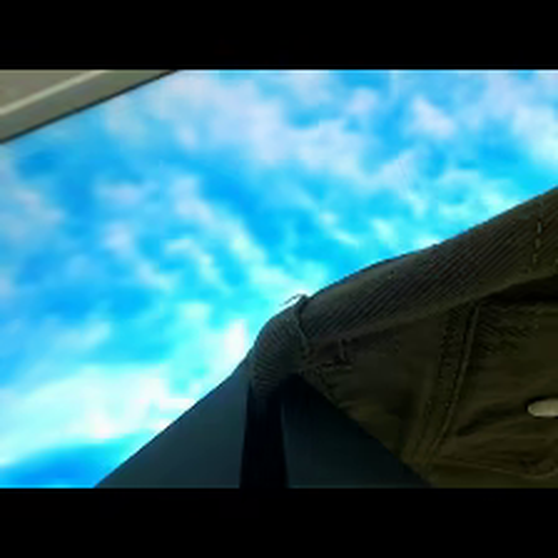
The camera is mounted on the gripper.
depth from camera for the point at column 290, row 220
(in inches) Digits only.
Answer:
27.0
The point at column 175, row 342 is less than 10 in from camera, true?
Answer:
No.
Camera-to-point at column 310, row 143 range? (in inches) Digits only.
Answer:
28.1
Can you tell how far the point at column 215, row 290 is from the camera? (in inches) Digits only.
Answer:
26.2
